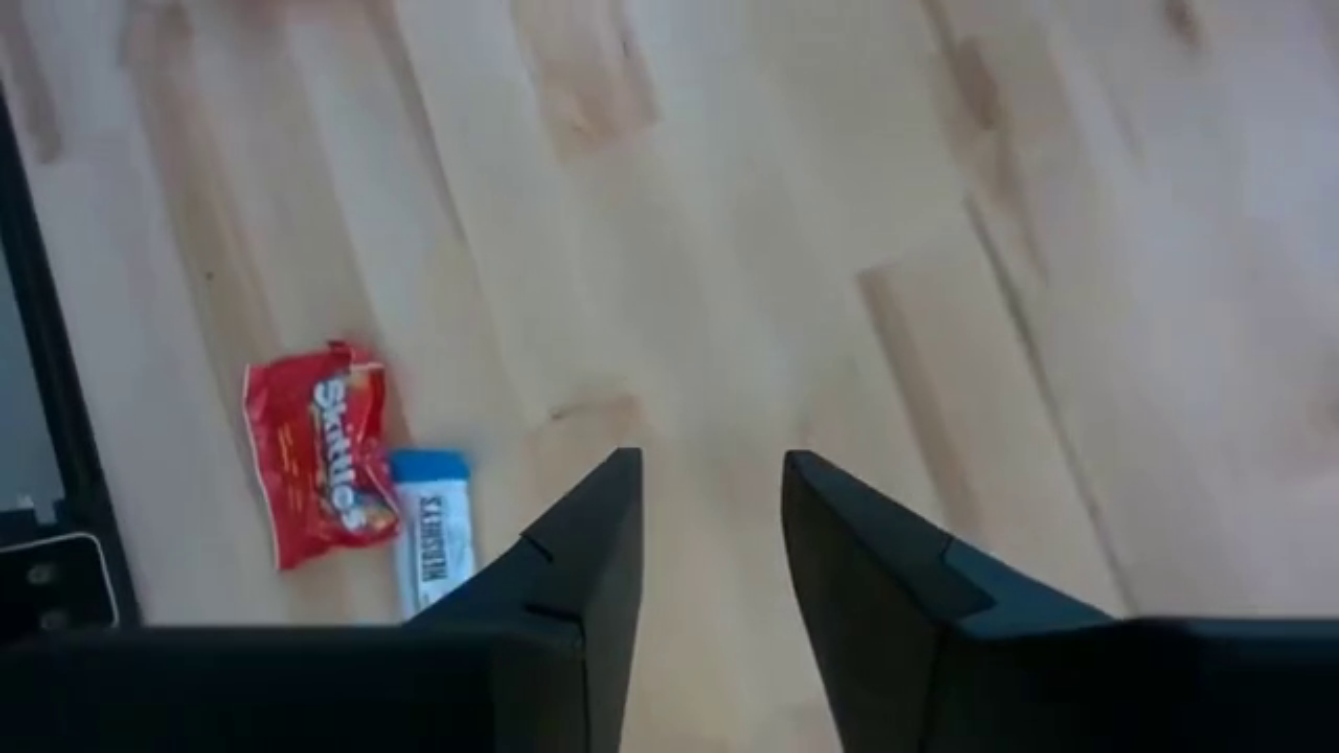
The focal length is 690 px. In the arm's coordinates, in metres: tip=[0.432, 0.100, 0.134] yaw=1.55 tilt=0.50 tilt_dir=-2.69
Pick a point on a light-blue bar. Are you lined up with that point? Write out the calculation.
Light-blue bar: at (436, 532)
Going straight down, the gripper lands at: (790, 454)
Error right in the image: about -0.126 m
Error up in the image: about -0.030 m
Image right, in the arm's axes = (cos(yaw), sin(yaw)) = (cos(1.55), sin(1.55)) = (0.021, 1.000)
Image up, in the arm's axes = (-sin(yaw), cos(yaw)) = (-1.000, 0.021)
Move = error right * image right + error up * image up = -0.126 * (0.021, 1.000) + (-0.030) * (-1.000, 0.021) = (0.027, -0.127) m
Goal = tip + move = (0.432, 0.100) + (0.027, -0.127) = (0.459, -0.027) m
Length of the move = sqrt(0.027^2 + (-0.127)^2) = 0.130 m
Lined up (within 0.02 m)? 0.130 >= 0.02, so no
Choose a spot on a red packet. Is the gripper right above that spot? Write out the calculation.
Red packet: at (316, 454)
Going straight down, the gripper lands at: (790, 454)
Error right in the image: about -0.174 m
Error up in the image: about -0.002 m
Image right, in the arm's axes = (cos(yaw), sin(yaw)) = (cos(1.55), sin(1.55)) = (0.021, 1.000)
Image up, in the arm's axes = (-sin(yaw), cos(yaw)) = (-1.000, 0.021)
Move = error right * image right + error up * image up = -0.174 * (0.021, 1.000) + (-0.002) * (-1.000, 0.021) = (-0.002, -0.174) m
Goal = tip + move = (0.432, 0.100) + (-0.002, -0.174) = (0.430, -0.074) m
Length of the move = sqrt((-0.002)^2 + (-0.174)^2) = 0.174 m
Lined up (within 0.02 m)? 0.174 >= 0.02, so no
